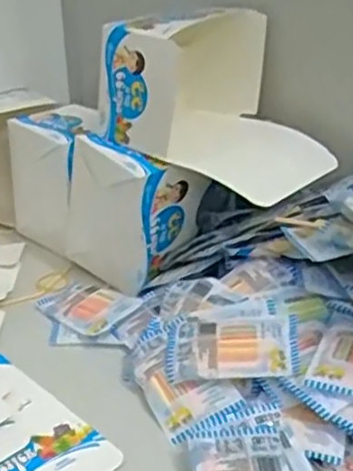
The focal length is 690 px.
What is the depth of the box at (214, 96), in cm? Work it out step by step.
Endpoints: (109, 140), (315, 140)
True span ≈ 19.1 cm
Span in pixels = 315 − 109 = 206 px
Depth = focal length × true span ÷ span in pixels = 690 × 19.1 ÷ 206 = 64.0 cm
